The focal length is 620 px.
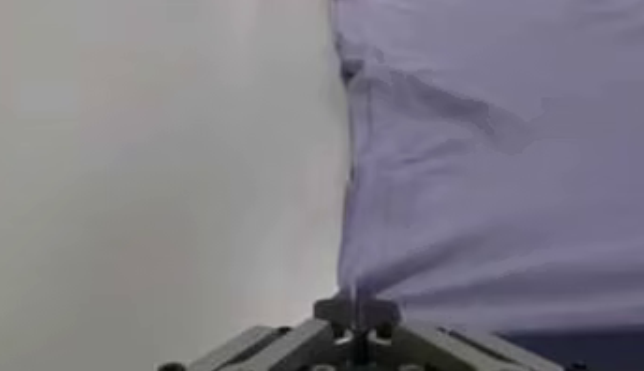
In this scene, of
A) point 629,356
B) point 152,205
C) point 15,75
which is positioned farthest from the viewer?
point 15,75

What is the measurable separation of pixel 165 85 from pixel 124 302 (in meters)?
0.187

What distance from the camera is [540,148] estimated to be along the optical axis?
0.311 metres

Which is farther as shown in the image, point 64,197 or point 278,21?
point 278,21

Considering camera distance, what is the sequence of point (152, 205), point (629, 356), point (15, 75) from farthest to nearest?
point (15, 75) → point (152, 205) → point (629, 356)

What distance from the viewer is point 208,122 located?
14.88 inches

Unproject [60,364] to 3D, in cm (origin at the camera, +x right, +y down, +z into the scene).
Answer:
(-10.7, 7.3, 25.3)

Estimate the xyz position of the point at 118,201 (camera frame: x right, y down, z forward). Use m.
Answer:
(-0.108, 0.008, 0.328)

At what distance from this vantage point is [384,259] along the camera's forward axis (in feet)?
0.891

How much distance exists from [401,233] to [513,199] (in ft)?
0.187

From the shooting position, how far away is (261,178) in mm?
334

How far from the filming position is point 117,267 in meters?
0.293

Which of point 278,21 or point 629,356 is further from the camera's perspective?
point 278,21

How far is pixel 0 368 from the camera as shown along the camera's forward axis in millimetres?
254

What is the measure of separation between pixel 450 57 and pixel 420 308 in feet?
0.618

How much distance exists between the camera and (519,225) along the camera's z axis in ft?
0.922

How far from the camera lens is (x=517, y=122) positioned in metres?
0.328

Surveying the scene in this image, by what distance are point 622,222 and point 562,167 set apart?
0.037 meters

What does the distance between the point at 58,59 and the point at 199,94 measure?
13.3 centimetres

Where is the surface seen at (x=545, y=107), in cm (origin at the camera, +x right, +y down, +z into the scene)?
(12.4, -4.3, 33.9)

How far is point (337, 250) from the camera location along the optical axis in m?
0.293

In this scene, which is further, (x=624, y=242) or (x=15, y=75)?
(x=15, y=75)

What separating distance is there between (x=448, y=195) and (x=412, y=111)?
70 mm
